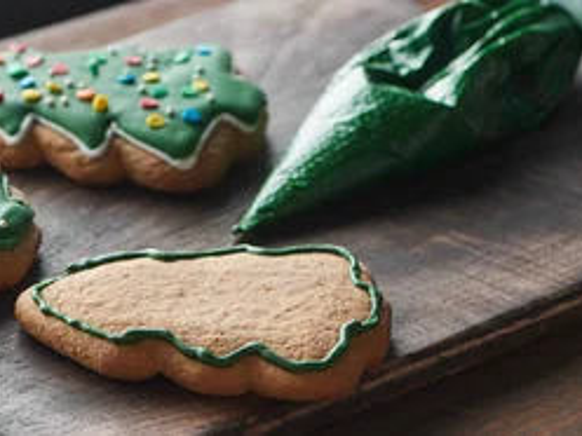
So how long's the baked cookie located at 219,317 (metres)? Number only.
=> 0.091
